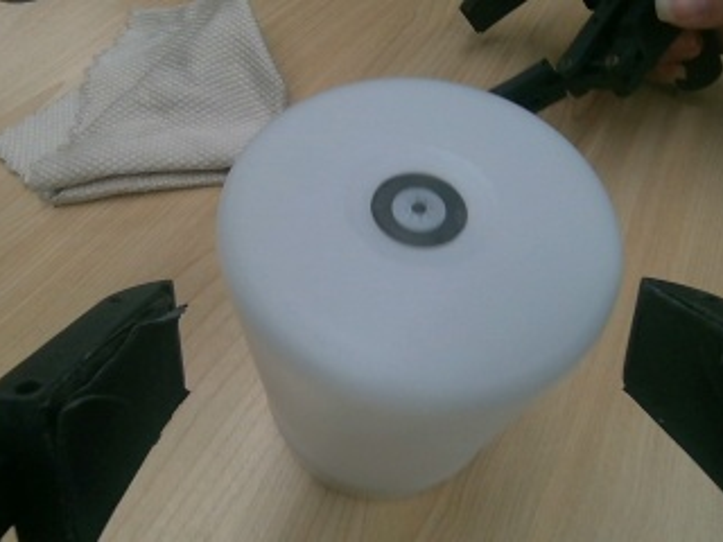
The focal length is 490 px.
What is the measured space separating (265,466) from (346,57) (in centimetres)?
24.9

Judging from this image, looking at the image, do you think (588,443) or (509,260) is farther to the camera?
(588,443)

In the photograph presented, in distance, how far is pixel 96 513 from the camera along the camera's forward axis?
0.219 ft

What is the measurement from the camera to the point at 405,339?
0.086m

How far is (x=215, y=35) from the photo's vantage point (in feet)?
0.860

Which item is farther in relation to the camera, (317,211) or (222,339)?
(222,339)

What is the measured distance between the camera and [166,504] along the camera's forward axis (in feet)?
0.579

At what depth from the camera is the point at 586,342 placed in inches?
3.54

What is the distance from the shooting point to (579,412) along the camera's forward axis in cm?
20.4

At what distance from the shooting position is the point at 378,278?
3.58 inches

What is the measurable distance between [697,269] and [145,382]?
261mm

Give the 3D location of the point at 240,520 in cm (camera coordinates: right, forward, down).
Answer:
(-4.4, 17.5, 9.0)

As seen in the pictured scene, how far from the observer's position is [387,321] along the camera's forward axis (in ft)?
0.285

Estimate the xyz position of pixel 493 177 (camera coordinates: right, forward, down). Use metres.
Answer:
(0.028, 0.106, -0.020)

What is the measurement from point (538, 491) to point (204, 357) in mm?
143

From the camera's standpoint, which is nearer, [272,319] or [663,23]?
[272,319]

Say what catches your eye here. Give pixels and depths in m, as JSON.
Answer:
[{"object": "cloth", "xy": [152, 102], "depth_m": 0.258}, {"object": "cylinder", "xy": [419, 281], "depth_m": 0.092}]

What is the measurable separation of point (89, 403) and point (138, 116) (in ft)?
0.750
